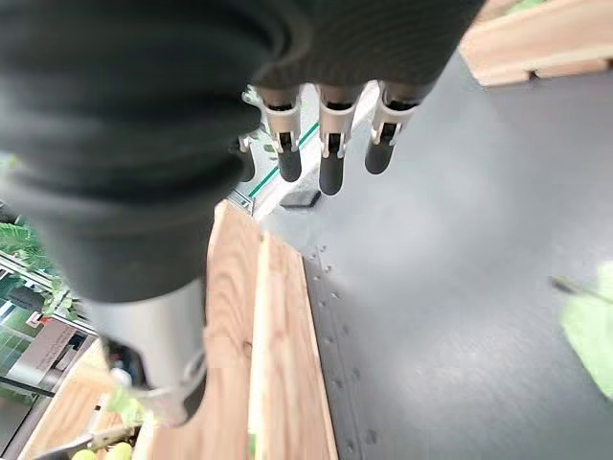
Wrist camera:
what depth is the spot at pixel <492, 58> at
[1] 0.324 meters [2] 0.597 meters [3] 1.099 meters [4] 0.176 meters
[1] 0.324 meters
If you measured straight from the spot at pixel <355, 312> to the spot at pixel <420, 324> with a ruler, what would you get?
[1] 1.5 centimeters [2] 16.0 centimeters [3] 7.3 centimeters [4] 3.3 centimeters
[3] 7.3 centimeters
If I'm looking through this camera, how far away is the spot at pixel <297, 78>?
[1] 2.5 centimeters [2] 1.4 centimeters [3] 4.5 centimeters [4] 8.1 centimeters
[4] 8.1 centimeters
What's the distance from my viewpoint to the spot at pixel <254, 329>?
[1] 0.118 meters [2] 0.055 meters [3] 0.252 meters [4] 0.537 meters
[3] 0.252 meters
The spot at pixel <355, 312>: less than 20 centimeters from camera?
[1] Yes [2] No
[2] No
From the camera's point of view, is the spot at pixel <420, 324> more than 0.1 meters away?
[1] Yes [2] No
[1] Yes
